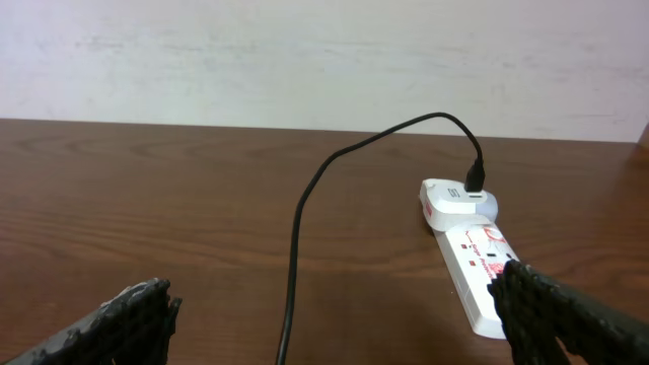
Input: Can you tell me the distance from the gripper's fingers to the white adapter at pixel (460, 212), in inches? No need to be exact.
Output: roughly 11 inches
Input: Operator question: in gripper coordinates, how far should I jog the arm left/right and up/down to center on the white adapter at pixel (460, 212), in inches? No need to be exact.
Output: right: 5 inches, down: 4 inches
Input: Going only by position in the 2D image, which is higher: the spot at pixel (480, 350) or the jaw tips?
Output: the jaw tips
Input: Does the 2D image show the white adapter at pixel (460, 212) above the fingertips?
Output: yes
